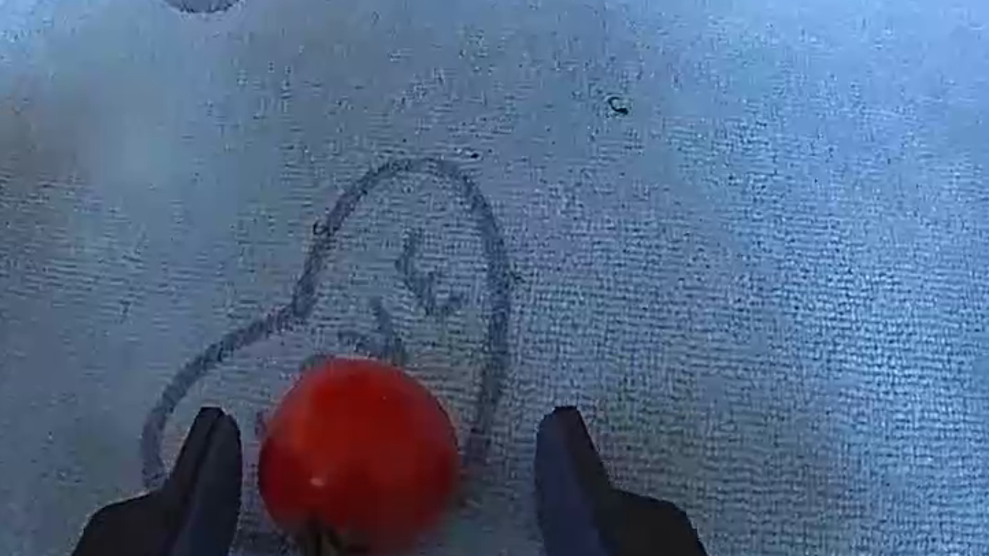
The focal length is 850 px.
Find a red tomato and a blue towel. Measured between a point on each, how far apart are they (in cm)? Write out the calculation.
Red tomato: pixel (356, 451), depth ≈ 11.1 cm
Blue towel: pixel (866, 111), depth ≈ 15.5 cm
Offset across the image ≈ 11.8 cm
Depth offset = 15.5 - 11.1 = 4.4 cm
Total distance = √(offset across the image² + depth offset²) = √(11.8² + 4.4²) = 12.6 cm
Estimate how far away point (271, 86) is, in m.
0.190
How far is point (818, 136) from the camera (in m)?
0.154
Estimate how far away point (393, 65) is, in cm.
18.7
